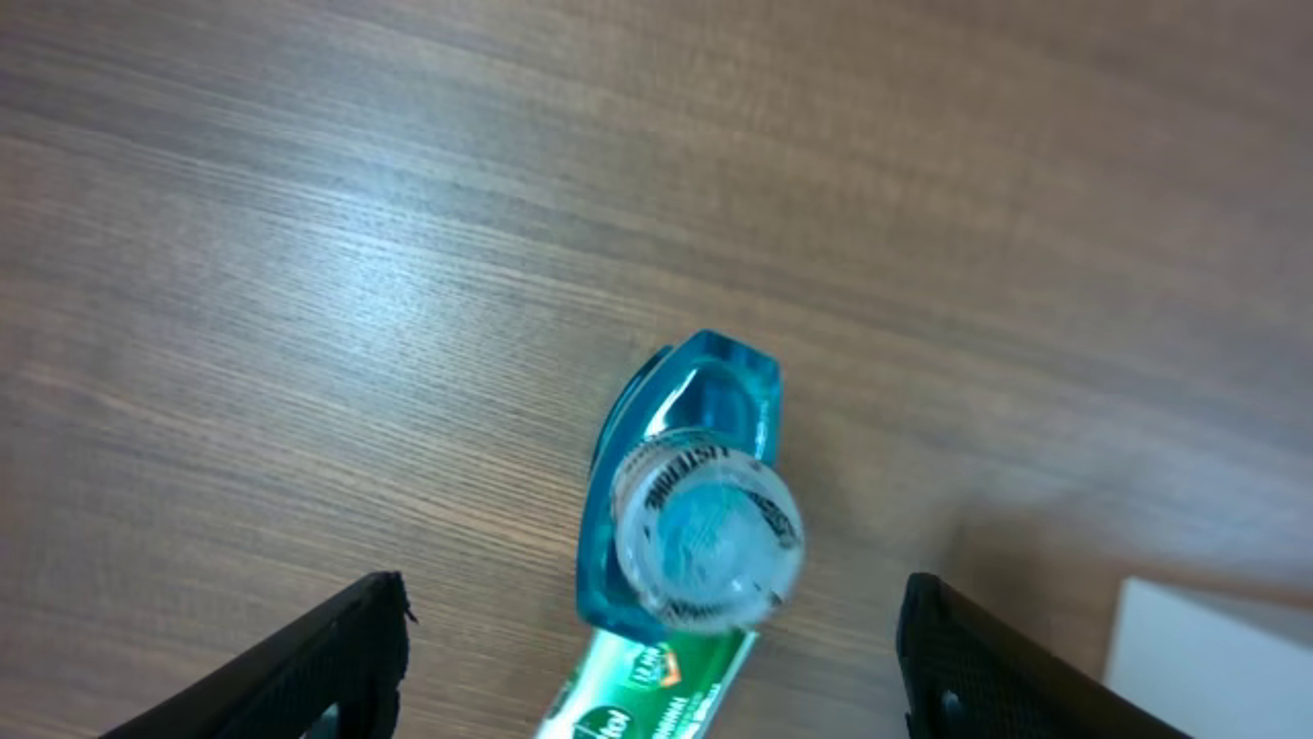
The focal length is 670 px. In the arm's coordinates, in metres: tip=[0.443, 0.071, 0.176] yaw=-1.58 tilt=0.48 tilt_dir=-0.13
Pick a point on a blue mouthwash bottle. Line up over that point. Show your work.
Blue mouthwash bottle: pixel (690, 532)
Where the gripper would land: (643, 564)
Offset right in the picture: about 0.008 m
Offset up in the picture: about 0.006 m
Picture right, in the arm's axes = (cos(yaw), sin(yaw)) = (cos(-1.58), sin(-1.58)) = (-0.009, -1.000)
Picture up, in the arm's axes = (-sin(yaw), cos(yaw)) = (1.000, -0.009)
Move = offset right * picture right + offset up * picture up = 0.008 * (-0.009, -1.000) + 0.006 * (1.000, -0.009) = (0.006, -0.008) m
Goal = tip + move = (0.443, 0.071) + (0.006, -0.008) = (0.449, 0.063) m
Length of the move = sqrt(0.006^2 + (-0.008)^2) = 0.010 m
Lined up before the move (within 0.02 m)? 0.010 < 0.02, so yes
